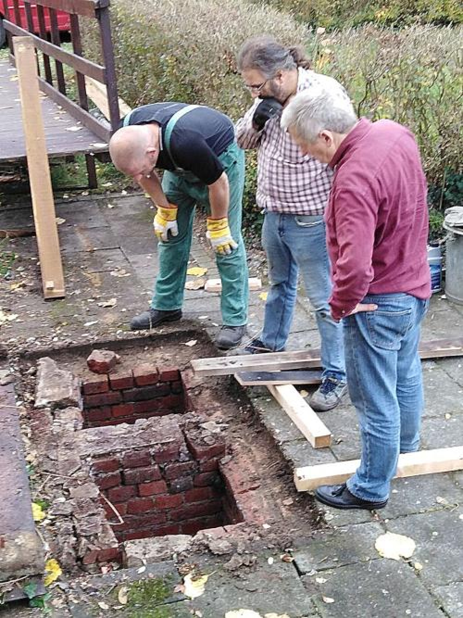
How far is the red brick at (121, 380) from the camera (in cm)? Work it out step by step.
Endpoints: (109, 383), (133, 379)
True size ~ 15.5 cm
Apparent size = sqrt((133 - 109)**2 + (383 - 379)**2) = 24 px
Focal length ~ 770 px
Distance from the camera = focal length * true size / apparent size = 770 * 15.5 / 24 = 497.3 cm
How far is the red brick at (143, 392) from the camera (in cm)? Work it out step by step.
Endpoints: (122, 397), (171, 389)
True size ~ 32.1 cm
Apparent size = sqrt((171 - 122)**2 + (397 - 389)**2) = 50 px
Distance from the camera = focal length * true size / apparent size = 770 * 32.1 / 50 = 494.3 cm
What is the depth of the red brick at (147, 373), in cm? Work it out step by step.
Endpoints: (133, 375), (158, 375)
True size ~ 16.3 cm
Apparent size = 158 - 133 = 25 px
Distance from the camera = focal length * true size / apparent size = 770 * 16.3 / 25 = 502.0 cm
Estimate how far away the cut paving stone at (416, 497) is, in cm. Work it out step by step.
Endpoints: (379, 513), (462, 502)
True size ~ 39.2 cm
Apparent size = sqrt((462 - 379)**2 + (513 - 502)**2) = 84 px
Distance from the camera = focal length * true size / apparent size = 770 * 39.2 / 84 = 359.3 cm
